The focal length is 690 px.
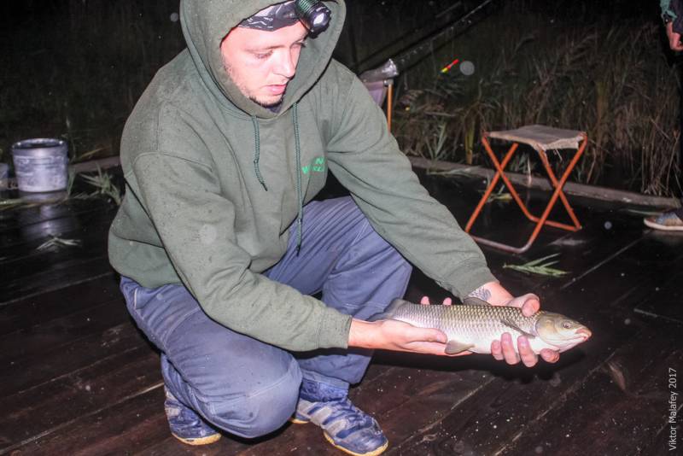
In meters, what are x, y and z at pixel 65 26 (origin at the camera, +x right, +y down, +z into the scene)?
(-2.76, -2.02, 6.86)

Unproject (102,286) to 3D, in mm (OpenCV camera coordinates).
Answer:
(-1227, 301, 3531)

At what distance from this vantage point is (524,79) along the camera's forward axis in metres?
6.65

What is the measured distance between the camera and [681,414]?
8.05 feet

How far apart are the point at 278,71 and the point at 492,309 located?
94 cm

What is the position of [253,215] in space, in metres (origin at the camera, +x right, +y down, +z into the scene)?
(-0.27, -0.04, 2.12)

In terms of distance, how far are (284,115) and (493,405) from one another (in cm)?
131

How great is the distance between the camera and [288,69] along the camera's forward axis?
1884 mm

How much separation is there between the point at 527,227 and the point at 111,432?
303 cm

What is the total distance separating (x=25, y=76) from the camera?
662 cm

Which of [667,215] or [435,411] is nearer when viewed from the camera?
[435,411]

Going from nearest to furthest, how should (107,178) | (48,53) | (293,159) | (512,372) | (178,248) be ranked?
(178,248) < (293,159) < (512,372) < (107,178) < (48,53)

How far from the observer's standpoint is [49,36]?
267 inches

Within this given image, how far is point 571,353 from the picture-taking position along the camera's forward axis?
2.87 metres

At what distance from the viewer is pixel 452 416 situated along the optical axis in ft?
8.10

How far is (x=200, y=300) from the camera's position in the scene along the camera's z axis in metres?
1.87

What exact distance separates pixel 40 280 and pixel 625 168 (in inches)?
191

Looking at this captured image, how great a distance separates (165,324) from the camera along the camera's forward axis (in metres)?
2.11

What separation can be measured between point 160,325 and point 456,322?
0.90m

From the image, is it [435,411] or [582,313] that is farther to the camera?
[582,313]

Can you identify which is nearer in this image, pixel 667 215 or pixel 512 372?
pixel 512 372

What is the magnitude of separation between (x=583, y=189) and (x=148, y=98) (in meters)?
4.02

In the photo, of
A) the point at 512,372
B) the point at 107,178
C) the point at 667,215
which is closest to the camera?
the point at 512,372
